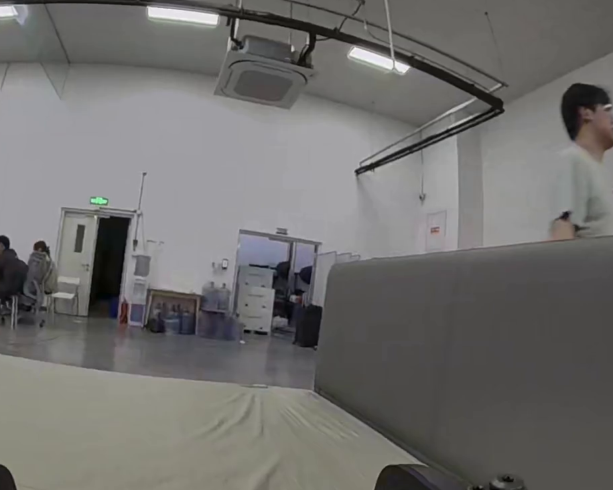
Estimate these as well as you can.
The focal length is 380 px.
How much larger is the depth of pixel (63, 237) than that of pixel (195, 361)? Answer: around 1.90 meters
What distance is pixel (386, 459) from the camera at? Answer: around 0.82 meters
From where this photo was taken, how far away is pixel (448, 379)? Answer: around 0.81 meters
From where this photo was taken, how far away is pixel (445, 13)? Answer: around 5.01 meters
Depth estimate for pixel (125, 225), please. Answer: around 6.74 meters
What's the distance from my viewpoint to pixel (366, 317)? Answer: around 1.21 meters
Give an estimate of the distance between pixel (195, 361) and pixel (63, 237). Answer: around 4.08 meters
